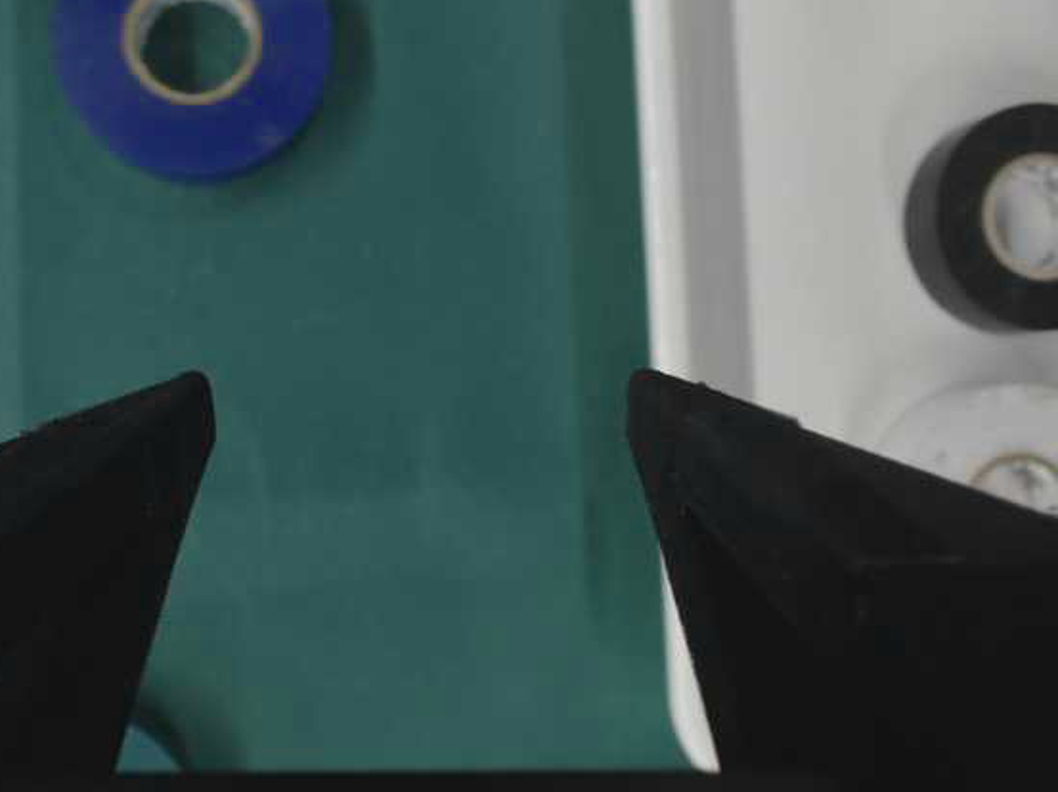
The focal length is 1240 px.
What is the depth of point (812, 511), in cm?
10.1
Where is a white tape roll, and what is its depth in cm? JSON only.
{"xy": [988, 437], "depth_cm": 35.6}
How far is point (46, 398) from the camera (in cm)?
34.6
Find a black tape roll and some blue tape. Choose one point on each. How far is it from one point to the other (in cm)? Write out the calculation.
Black tape roll: at (967, 264), depth ≈ 35.6 cm
Blue tape: at (222, 138), depth ≈ 33.6 cm
Gap in the image plane ≈ 21.2 cm
Depth gap = 35.6 - 33.6 = 2.0 cm
Straight-line distance = sqrt(gap in the image plane^2 + depth gap^2) = sqrt(21.2^2 + 2.0^2) = 21.3 cm
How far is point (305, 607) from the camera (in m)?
0.35
